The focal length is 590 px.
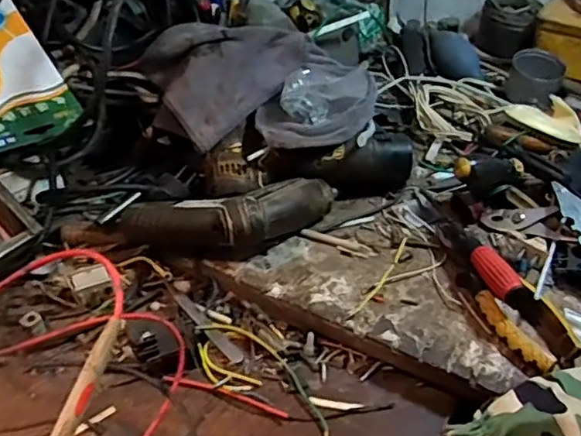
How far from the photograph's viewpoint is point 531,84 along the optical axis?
69.2 centimetres

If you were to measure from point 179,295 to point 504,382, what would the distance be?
268 millimetres

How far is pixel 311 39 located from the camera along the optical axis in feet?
2.096

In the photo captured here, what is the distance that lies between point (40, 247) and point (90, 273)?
0.247 ft

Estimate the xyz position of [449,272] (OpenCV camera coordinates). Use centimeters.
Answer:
(13.8, 4.7, 49.5)

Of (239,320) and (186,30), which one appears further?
(186,30)

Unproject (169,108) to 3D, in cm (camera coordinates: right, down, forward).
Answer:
(-11.1, -10.3, 58.2)

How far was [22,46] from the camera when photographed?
0.611 meters

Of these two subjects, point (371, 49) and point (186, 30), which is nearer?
point (186, 30)

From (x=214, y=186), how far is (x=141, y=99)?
221mm

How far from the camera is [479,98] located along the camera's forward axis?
28.66 inches

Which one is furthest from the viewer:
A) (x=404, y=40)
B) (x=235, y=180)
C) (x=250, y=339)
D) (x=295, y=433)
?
(x=404, y=40)

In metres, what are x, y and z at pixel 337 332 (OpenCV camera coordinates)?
(0.039, 0.091, 0.468)

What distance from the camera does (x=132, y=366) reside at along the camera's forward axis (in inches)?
18.41

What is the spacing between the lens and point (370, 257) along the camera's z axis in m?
0.513

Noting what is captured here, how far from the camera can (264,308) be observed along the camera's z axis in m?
0.494

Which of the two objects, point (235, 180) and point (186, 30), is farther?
point (186, 30)

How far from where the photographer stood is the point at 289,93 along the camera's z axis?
56.7 cm

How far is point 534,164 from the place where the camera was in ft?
1.775

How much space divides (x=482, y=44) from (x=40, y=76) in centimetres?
55.9

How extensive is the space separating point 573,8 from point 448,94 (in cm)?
23.5

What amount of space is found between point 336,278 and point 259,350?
0.280ft

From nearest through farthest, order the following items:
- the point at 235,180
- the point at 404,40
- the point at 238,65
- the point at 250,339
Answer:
1. the point at 250,339
2. the point at 235,180
3. the point at 238,65
4. the point at 404,40
